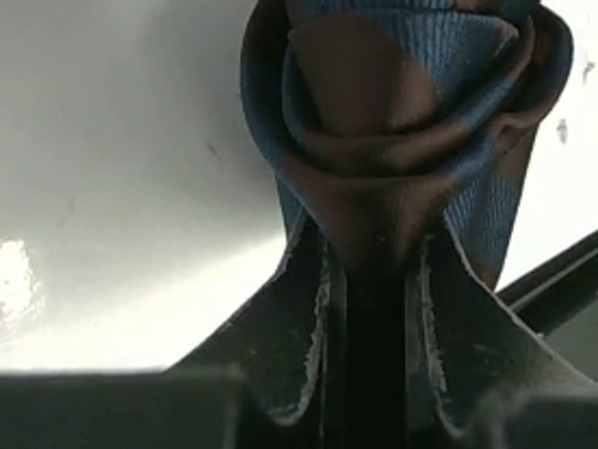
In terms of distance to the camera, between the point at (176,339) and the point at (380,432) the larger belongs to the point at (176,339).
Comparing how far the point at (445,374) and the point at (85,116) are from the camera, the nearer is the point at (445,374).
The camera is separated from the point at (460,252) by 0.114 m.
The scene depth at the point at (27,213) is 0.167 m.
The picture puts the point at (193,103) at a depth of 0.183 m.
